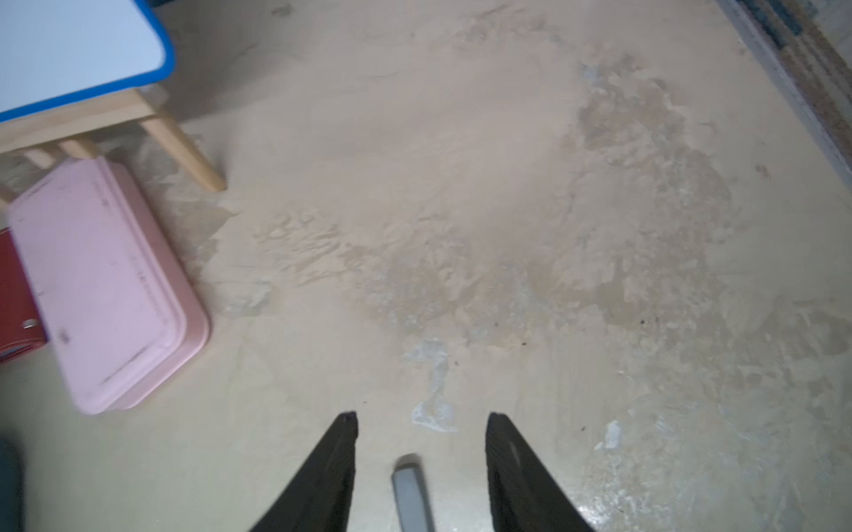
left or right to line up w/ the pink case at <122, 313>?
Left.
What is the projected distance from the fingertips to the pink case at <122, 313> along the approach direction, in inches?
5 inches.
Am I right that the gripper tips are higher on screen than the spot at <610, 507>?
Yes.
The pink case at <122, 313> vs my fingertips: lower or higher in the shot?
Higher.
